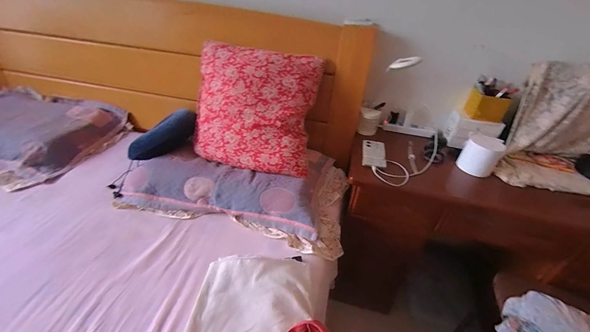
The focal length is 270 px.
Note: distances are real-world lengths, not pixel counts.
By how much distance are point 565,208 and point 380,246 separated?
24.45 inches

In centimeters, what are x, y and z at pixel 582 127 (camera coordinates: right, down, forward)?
(99.8, -13.5, 93.7)

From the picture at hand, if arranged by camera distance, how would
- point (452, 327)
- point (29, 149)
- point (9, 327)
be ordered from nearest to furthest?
point (9, 327)
point (29, 149)
point (452, 327)

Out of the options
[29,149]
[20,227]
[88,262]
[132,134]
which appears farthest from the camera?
[132,134]

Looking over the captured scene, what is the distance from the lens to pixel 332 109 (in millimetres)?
1052

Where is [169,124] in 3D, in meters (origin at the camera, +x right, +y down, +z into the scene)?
(-0.484, -0.159, 1.041)

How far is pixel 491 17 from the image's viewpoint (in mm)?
988

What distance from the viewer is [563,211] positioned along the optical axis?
90.1 centimetres

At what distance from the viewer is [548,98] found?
2.974ft

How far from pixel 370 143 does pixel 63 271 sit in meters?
1.014

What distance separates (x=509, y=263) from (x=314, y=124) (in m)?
0.931

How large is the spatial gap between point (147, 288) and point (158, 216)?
27.0 cm

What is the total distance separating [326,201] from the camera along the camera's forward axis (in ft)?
3.231

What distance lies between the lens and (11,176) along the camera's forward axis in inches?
41.69

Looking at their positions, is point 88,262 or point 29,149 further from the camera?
point 29,149

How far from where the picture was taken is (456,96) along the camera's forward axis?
3.546 feet

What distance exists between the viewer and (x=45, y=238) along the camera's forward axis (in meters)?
0.798

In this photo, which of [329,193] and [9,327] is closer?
[9,327]

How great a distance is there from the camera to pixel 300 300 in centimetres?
66.4

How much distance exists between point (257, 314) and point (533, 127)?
1.089m

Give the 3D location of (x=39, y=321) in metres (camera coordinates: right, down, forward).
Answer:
(-0.596, 0.364, 0.631)

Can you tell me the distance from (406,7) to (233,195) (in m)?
0.928
